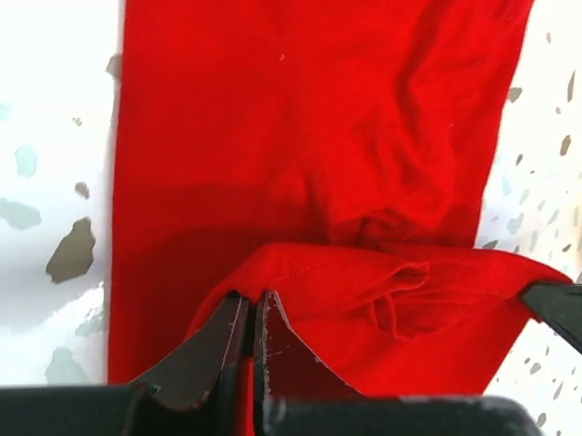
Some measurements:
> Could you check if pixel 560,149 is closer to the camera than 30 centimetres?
No.
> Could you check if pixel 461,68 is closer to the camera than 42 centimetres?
Yes.
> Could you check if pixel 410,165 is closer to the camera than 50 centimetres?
Yes.
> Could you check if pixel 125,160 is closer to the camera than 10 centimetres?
No.
